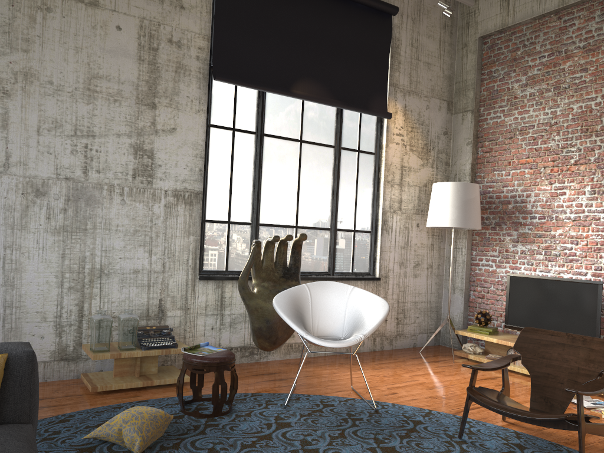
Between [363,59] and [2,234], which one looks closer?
[2,234]

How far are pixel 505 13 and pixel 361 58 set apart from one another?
206 centimetres

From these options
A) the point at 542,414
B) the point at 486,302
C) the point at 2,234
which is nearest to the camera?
the point at 542,414

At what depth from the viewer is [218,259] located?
578 centimetres

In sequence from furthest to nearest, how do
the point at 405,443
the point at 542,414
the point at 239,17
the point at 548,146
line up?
the point at 548,146 > the point at 239,17 > the point at 405,443 > the point at 542,414

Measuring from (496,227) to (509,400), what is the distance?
347cm

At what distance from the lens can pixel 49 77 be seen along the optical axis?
15.5ft

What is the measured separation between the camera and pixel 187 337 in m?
5.51

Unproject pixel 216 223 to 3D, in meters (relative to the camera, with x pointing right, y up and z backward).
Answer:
(-0.94, 0.21, -5.75)

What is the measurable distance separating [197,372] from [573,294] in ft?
13.8

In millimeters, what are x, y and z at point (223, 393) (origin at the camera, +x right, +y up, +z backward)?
(-612, -1165, -4065)

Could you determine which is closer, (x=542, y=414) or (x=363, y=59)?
(x=542, y=414)

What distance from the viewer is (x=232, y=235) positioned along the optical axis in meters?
5.86

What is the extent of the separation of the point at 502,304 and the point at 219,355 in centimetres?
427

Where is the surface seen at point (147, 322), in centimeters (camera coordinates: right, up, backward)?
(-156, -80, -527)

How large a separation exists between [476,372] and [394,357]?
2.78 m

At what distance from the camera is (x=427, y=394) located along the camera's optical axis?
5024mm

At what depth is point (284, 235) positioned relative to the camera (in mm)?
6226

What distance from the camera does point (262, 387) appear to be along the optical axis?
497 centimetres

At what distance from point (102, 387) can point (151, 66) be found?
3.09 metres

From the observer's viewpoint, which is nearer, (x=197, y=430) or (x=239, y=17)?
(x=197, y=430)

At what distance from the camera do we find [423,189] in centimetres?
730

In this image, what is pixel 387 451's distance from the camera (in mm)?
3581
